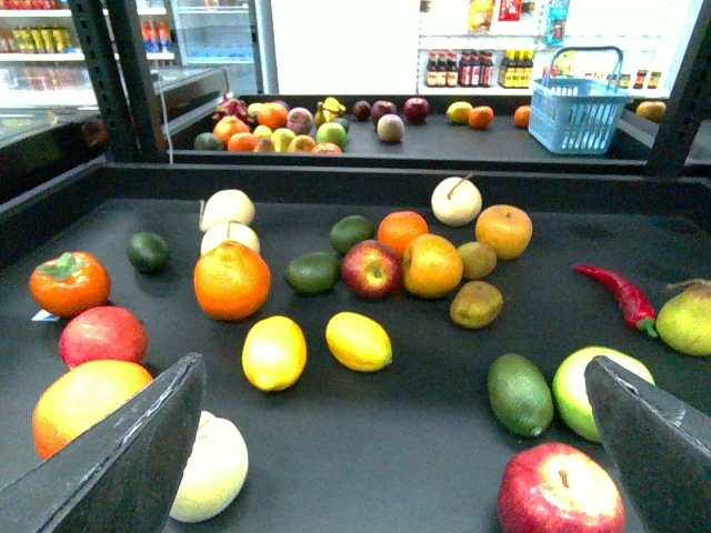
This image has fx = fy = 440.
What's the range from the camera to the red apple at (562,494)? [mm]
297mm
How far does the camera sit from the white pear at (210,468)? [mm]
336mm
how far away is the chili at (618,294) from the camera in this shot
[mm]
627mm
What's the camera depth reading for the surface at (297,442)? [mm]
432mm
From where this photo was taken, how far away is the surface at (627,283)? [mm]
629mm
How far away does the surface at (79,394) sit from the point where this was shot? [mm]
361mm
